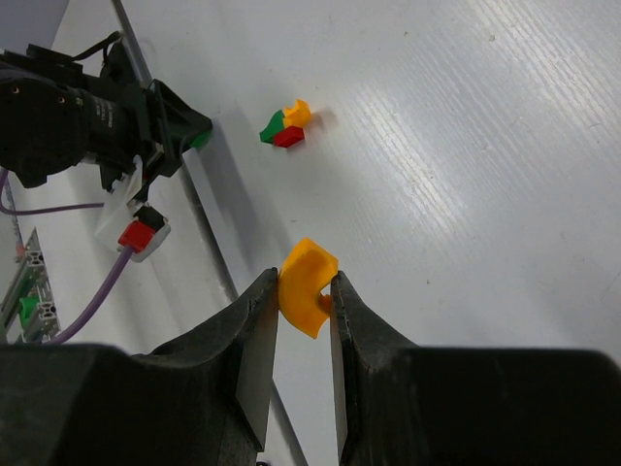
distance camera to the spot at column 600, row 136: 21.3 centimeters
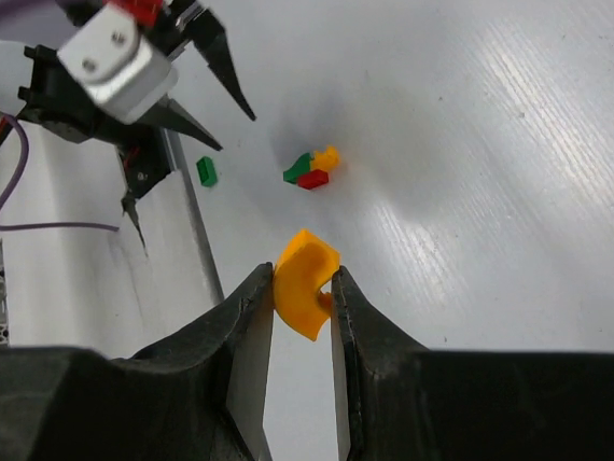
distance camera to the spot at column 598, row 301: 25.2 centimeters
